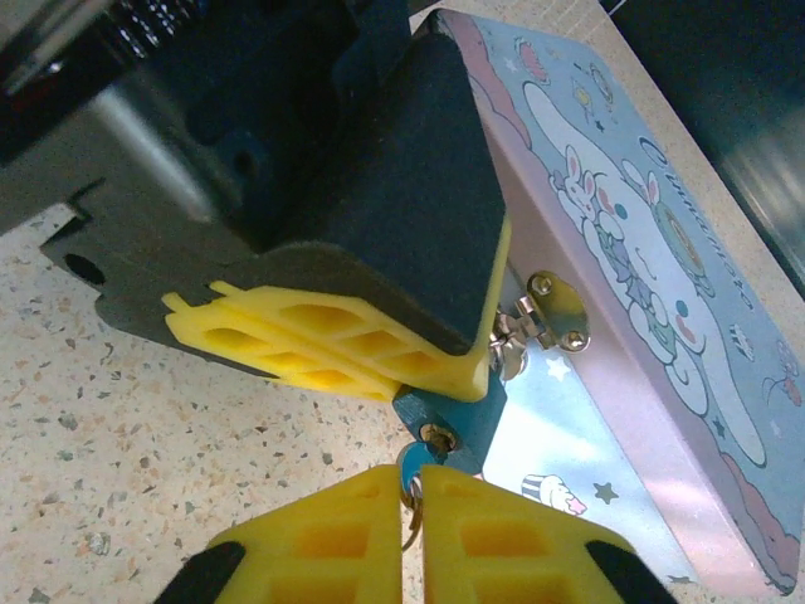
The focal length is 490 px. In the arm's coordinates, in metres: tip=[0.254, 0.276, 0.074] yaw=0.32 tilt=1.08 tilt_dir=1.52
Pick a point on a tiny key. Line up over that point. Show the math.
Tiny key: pixel (409, 478)
Where the gripper would land: (286, 521)
Gap right in the picture ≈ -0.004 m
Gap up in the picture ≈ 0.001 m
Picture right, in the arm's axes = (cos(yaw), sin(yaw)) = (cos(0.32), sin(0.32)) = (0.949, 0.315)
Picture up, in the arm's axes = (-sin(yaw), cos(yaw)) = (-0.315, 0.949)
Move = gap right * picture right + gap up * picture up = -0.004 * (0.949, 0.315) + 0.001 * (-0.315, 0.949) = (-0.004, 0.000) m
New position = tip + move = (0.254, 0.276) + (-0.004, 0.000) = (0.250, 0.276) m
Length of the move = sqrt((-0.004)^2 + 0.000^2) = 0.004 m
Lined up already (within 0.02 m)? 0.004 < 0.02, so yes
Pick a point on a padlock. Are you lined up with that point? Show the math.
Padlock: pixel (424, 413)
Where the gripper would land: (286, 521)
Gap right in the picture ≈ 0.004 m
Gap up in the picture ≈ 0.016 m
Picture right, in the arm's axes = (cos(yaw), sin(yaw)) = (cos(0.32), sin(0.32)) = (0.949, 0.315)
Picture up, in the arm's axes = (-sin(yaw), cos(yaw)) = (-0.315, 0.949)
Move = gap right * picture right + gap up * picture up = 0.004 * (0.949, 0.315) + 0.016 * (-0.315, 0.949) = (-0.001, 0.016) m
New position = tip + move = (0.254, 0.276) + (-0.001, 0.016) = (0.253, 0.292) m
Length of the move = sqrt((-0.001)^2 + 0.016^2) = 0.016 m
Lined up (within 0.02 m)? 0.016 < 0.02, so yes
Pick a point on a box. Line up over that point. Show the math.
Box: pixel (629, 252)
Where the gripper would land: (286, 521)
Gap right in the picture ≈ 0.068 m
Gap up in the picture ≈ 0.070 m
Picture right, in the arm's axes = (cos(yaw), sin(yaw)) = (cos(0.32), sin(0.32)) = (0.949, 0.315)
Picture up, in the arm's axes = (-sin(yaw), cos(yaw)) = (-0.315, 0.949)
Move = gap right * picture right + gap up * picture up = 0.068 * (0.949, 0.315) + 0.070 * (-0.315, 0.949) = (0.042, 0.088) m
New position = tip + move = (0.254, 0.276) + (0.042, 0.088) = (0.296, 0.364) m
Length of the move = sqrt(0.042^2 + 0.088^2) = 0.098 m
Lined up already (within 0.02 m)? 0.098 >= 0.02, so no
